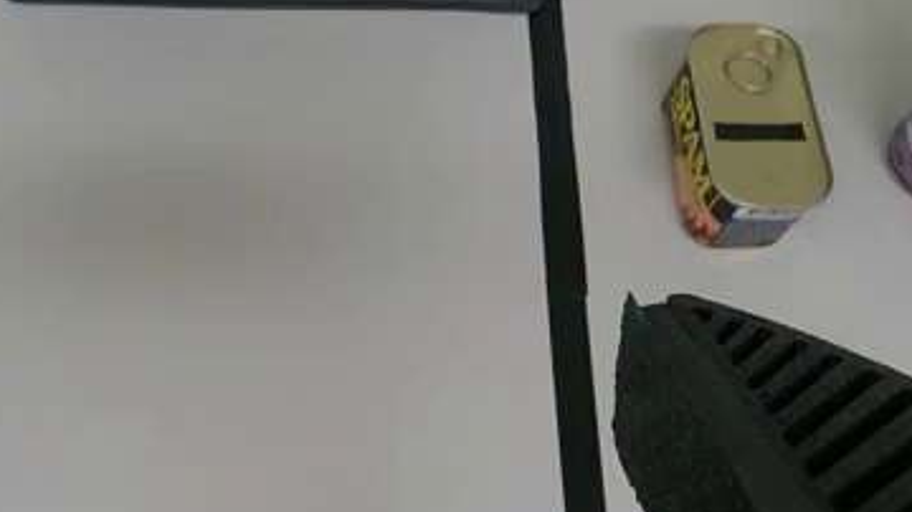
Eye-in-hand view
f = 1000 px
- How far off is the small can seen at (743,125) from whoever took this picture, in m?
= 0.462
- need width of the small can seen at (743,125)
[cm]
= 6.6
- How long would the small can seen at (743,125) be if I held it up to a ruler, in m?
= 0.109
